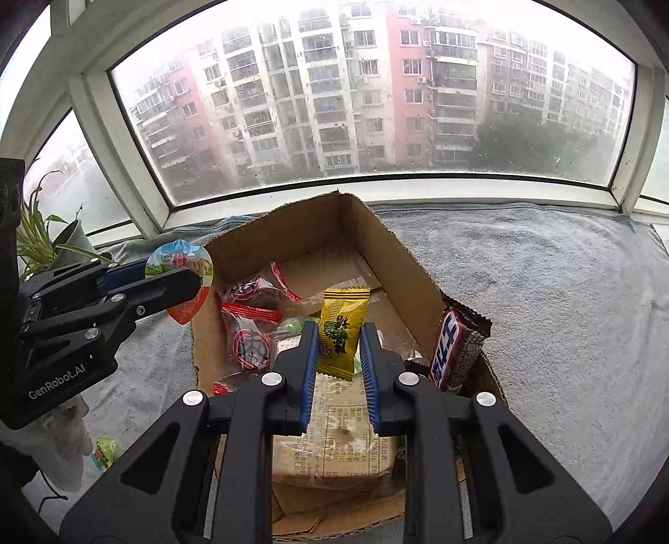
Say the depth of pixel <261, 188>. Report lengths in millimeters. 357 millimeters
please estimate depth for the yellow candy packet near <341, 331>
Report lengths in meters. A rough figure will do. 0.12 meters
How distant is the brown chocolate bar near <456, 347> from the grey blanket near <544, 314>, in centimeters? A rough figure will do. 16 centimeters
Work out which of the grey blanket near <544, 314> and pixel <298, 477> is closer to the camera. pixel <298, 477>
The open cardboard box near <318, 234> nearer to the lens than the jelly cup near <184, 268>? nope
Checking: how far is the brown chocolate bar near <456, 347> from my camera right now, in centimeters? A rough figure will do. 12 centimeters
